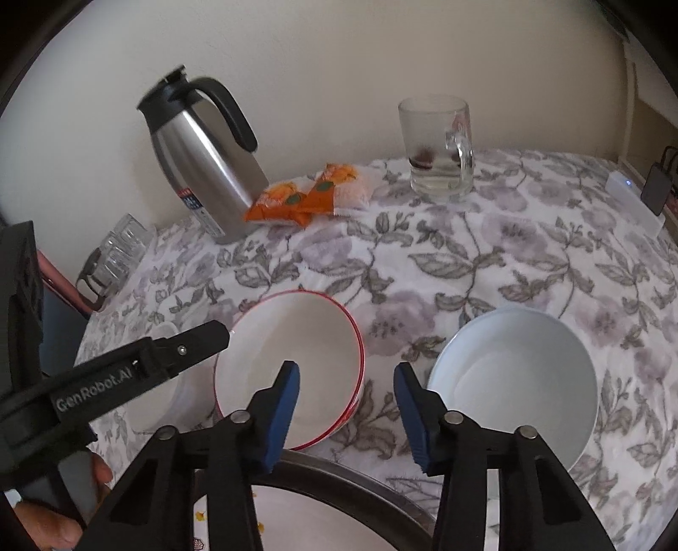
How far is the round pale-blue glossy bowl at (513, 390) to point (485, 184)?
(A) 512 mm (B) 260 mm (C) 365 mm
B
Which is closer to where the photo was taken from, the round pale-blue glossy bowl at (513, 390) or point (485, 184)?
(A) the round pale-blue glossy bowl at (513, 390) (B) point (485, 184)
A
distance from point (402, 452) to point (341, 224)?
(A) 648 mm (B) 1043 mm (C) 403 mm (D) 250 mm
D
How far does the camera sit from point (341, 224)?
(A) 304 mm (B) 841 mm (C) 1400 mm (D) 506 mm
A
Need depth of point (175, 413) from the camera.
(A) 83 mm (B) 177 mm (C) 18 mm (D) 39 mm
B
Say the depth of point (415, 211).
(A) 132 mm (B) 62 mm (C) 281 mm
C
